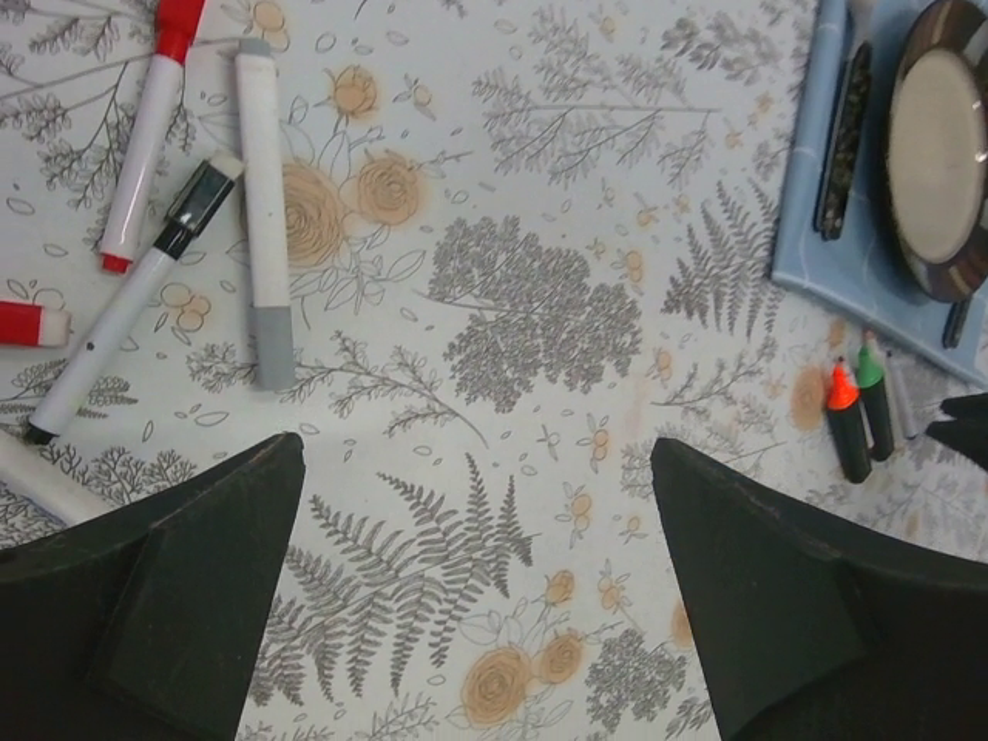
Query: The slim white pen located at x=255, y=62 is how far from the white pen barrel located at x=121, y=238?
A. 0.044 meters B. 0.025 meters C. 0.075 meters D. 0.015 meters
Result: C
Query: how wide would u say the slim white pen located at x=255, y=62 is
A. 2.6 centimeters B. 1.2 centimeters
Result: B
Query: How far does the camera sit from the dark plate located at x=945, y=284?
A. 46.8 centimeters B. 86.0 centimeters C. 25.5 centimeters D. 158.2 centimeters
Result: A
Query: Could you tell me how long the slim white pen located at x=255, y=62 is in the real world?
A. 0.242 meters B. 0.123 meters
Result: B
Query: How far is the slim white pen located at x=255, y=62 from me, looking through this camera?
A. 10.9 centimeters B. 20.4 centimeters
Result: B
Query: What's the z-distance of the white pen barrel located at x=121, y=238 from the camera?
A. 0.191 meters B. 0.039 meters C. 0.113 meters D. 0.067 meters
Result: A
